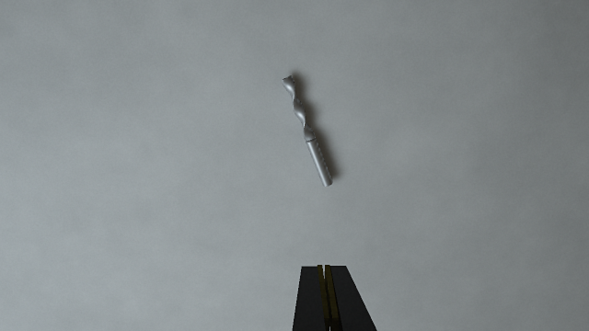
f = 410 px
How far is pixel (244, 100) from where the picture was taken? Spell it out. -> Twenty-six centimetres.
need distance pixel (420, 91) to pixel (549, 178)
Spell it out. -> Twelve centimetres.
For this image, determine the depth of pixel (428, 139). Spell it out. -> Twenty-seven centimetres.
Distance of pixel (244, 100) relative to pixel (323, 92)? Spell it out. -> Five centimetres.
If I'm looking through this camera, how far away is pixel (194, 74)? Spell it out. -> Twenty-five centimetres.
Quick one: depth of pixel (549, 178)? Spell it out. -> Twenty-nine centimetres.
